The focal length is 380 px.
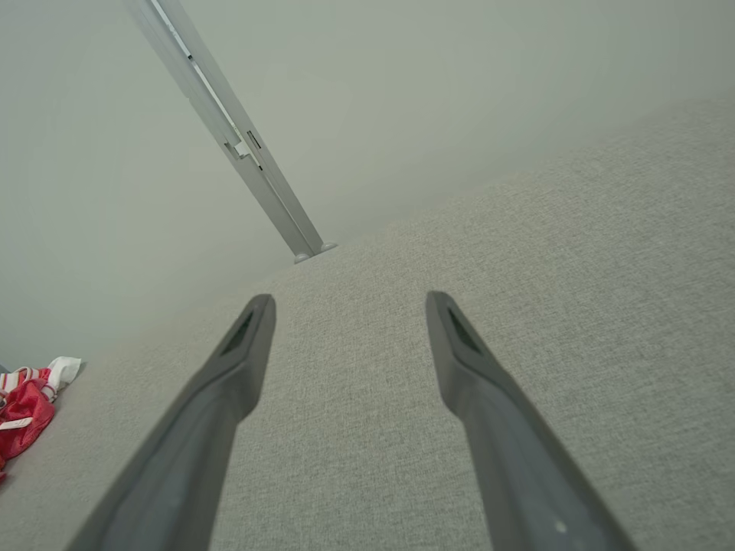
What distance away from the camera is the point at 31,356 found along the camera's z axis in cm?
98.6

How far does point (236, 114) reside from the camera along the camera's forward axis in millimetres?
647

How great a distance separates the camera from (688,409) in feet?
0.58

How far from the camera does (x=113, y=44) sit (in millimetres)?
578

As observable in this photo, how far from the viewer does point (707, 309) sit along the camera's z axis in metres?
0.21

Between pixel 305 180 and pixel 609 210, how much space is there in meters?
0.54

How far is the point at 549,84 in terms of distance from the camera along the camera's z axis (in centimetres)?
63.4

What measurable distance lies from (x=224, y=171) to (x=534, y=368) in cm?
65.8

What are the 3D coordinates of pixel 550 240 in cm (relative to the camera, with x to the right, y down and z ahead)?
(13.8, -2.6, 29.7)

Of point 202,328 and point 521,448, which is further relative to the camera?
point 202,328

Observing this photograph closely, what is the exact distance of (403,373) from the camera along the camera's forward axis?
0.26 metres

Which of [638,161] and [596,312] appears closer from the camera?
[596,312]

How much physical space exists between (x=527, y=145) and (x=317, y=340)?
57.1 centimetres

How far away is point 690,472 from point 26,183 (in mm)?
1030

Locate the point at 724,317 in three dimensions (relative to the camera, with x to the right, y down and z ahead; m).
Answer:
(0.183, 0.021, 0.202)

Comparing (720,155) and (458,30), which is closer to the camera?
(720,155)

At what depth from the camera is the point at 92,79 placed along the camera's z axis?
1.982ft

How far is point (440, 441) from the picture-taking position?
8.29 inches

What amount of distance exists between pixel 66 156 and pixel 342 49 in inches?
22.27

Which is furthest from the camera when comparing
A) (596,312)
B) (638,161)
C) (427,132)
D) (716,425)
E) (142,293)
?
(142,293)

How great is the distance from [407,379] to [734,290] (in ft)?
0.61

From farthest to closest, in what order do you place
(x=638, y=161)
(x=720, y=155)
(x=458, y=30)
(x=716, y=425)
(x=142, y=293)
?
1. (x=142, y=293)
2. (x=458, y=30)
3. (x=638, y=161)
4. (x=720, y=155)
5. (x=716, y=425)

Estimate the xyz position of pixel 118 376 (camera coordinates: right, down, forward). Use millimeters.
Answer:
(-307, 125, 440)
